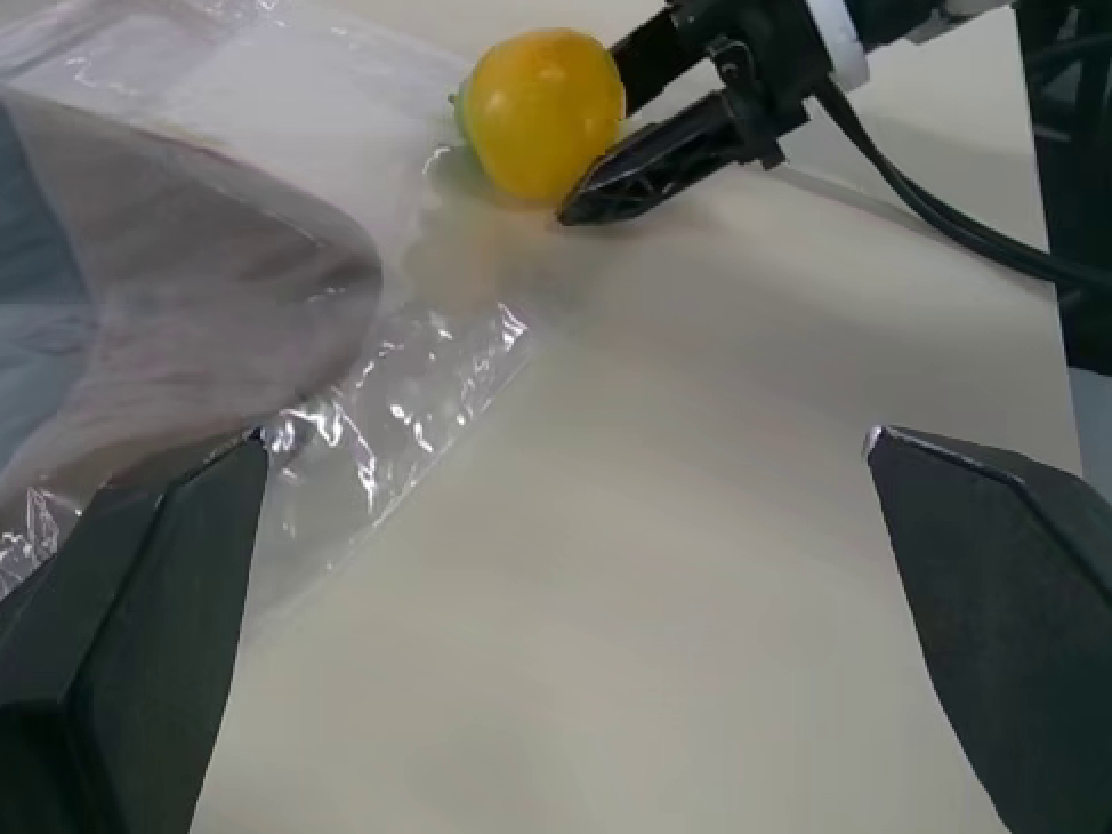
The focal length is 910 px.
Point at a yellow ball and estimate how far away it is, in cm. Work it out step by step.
Position in the image: (537, 108)
Edges: (484, 170), (599, 43)
Span in pixels = sqrt((599 - 484)**2 + (170 - 43)**2) = 171 px
Physical span ~ 6.2 cm
Depth = focal length * physical span / span in pixels = 910 * 6.2 / 171 = 33.0 cm
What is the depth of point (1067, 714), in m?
0.069
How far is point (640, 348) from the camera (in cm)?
30.3
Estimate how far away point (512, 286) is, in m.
0.316
